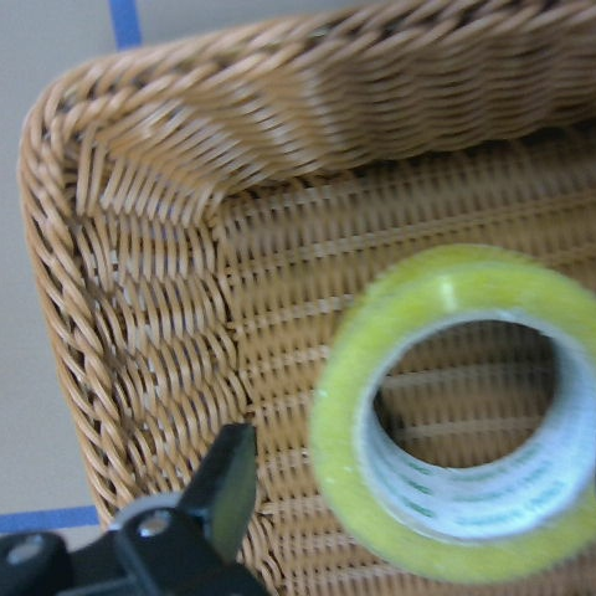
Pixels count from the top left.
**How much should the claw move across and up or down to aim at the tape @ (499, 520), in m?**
Right by 0.027 m and down by 0.043 m.

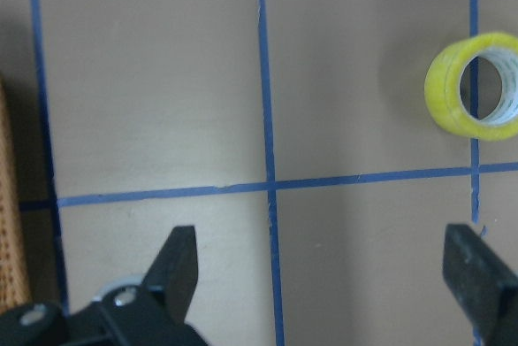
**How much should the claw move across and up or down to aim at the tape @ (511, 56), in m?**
Right by 0.214 m and up by 0.062 m.

